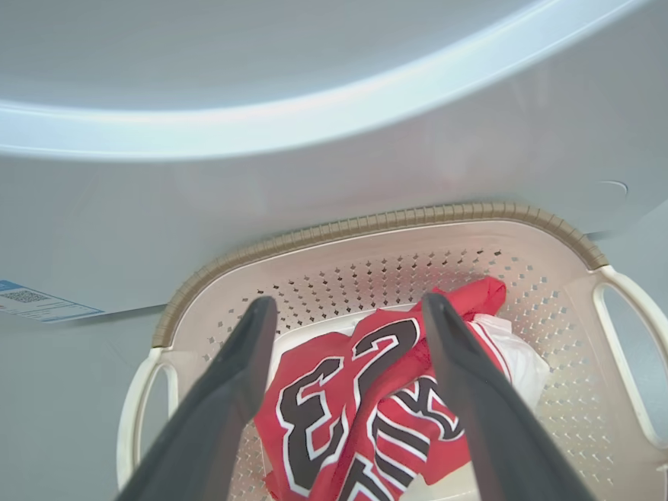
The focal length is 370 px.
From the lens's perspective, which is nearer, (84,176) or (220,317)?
(84,176)

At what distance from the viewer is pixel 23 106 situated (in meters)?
0.14

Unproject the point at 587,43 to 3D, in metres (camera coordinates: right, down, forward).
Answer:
(0.091, -0.074, 0.125)

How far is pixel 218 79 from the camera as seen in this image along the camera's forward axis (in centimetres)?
14.2

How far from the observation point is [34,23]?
0.373 feet

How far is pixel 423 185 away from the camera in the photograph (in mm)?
202

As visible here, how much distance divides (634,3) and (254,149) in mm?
146

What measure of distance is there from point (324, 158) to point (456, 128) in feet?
0.20

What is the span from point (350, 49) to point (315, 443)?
0.507 ft

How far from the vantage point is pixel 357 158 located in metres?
0.17

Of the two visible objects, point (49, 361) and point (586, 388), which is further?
point (49, 361)

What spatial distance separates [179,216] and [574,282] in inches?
8.92

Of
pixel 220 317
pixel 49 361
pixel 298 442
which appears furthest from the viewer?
pixel 49 361

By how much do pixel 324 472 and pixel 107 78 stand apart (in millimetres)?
168

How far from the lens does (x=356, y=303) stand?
0.982ft

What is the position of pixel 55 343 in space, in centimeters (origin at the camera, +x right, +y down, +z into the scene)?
(-26.7, 9.0, 35.6)

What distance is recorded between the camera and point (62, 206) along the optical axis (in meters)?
0.17

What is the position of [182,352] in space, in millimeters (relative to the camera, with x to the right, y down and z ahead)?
(-92, 63, 226)

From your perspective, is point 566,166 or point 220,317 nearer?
point 566,166

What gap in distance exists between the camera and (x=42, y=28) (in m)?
0.12

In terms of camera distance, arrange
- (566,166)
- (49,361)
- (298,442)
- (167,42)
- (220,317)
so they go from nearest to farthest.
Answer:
(167,42)
(298,442)
(566,166)
(220,317)
(49,361)

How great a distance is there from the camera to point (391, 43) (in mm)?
136

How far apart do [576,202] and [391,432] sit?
0.21 meters
